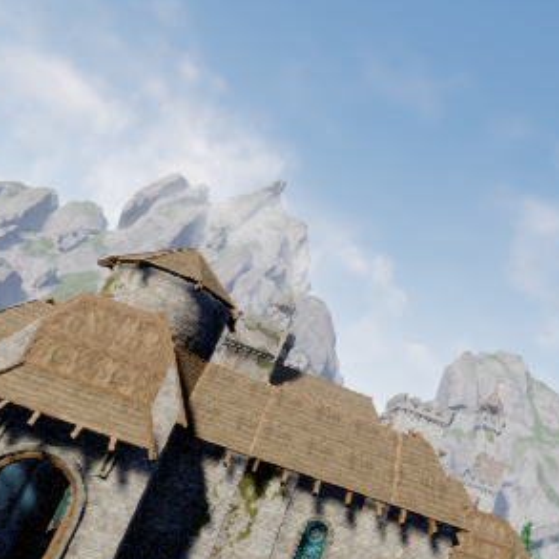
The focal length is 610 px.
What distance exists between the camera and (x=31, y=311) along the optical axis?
27194 millimetres

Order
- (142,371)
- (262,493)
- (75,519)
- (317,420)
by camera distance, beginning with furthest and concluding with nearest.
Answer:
(317,420) > (262,493) > (142,371) > (75,519)

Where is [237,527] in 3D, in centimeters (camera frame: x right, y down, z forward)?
(-130, 936, 2389)

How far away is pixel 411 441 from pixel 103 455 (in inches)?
499

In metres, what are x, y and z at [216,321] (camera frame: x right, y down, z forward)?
(-2.47, 1.89, 28.34)

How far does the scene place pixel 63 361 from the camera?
22.6m

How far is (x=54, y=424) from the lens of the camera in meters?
21.8

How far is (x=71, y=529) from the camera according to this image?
20.5m

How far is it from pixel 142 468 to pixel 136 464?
0.74 ft

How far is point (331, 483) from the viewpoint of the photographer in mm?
24104

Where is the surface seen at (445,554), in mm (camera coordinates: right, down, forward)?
(6859, 11193, 24042)

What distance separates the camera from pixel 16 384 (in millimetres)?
21713

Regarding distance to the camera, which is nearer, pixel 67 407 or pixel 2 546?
pixel 67 407

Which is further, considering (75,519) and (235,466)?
(235,466)

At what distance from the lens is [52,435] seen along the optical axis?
71.1 feet

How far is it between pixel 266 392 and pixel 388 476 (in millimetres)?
6288

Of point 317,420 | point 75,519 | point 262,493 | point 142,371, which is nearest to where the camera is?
point 75,519

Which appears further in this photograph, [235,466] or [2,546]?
[2,546]

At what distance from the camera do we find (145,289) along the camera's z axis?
27092 millimetres

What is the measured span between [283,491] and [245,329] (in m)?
45.3

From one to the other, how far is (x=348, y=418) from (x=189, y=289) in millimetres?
8860

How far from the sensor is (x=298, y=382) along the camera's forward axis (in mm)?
70474

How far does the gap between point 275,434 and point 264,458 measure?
1.36 metres
